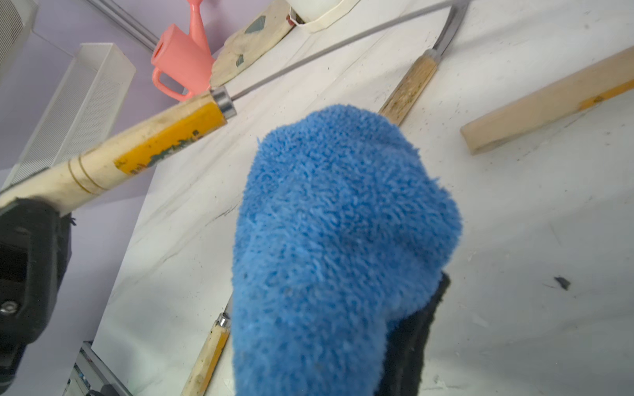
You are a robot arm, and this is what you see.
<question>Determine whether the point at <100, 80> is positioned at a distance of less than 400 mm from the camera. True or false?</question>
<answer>False.</answer>
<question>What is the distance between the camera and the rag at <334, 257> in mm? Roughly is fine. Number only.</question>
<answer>56</answer>
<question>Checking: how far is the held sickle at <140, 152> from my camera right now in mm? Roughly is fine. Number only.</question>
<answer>137</answer>
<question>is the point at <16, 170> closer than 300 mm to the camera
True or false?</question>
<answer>False.</answer>
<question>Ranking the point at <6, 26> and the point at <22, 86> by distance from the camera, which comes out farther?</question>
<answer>point at <22, 86></answer>
